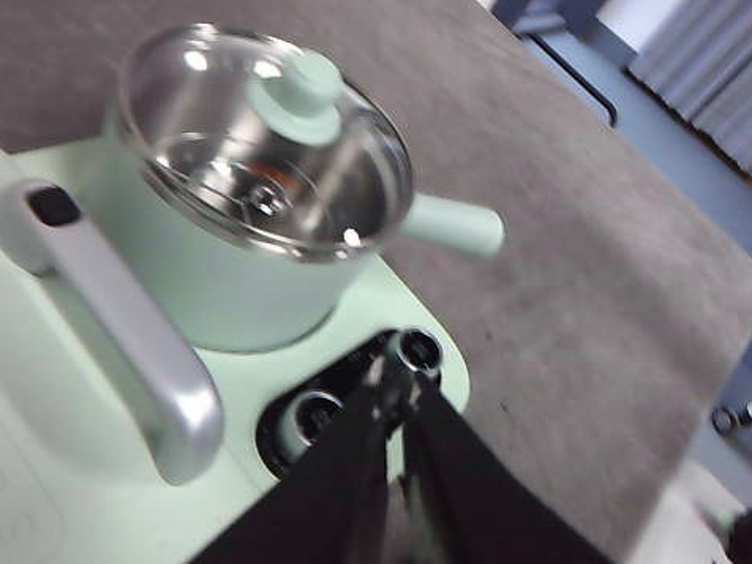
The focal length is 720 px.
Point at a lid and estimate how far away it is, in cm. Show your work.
Location: (248, 131)
Edges: (119, 105), (411, 180)
Size in pixels = √((411 − 119)² + (180 − 105)²) = 301 px
Real size ≈ 15.1 cm
Distance = focal length × real size ÷ size in pixels = 720 × 15.1 ÷ 301 = 36.1 cm
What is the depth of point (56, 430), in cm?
27.3
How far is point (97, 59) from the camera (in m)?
0.556
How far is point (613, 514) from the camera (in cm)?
50.5
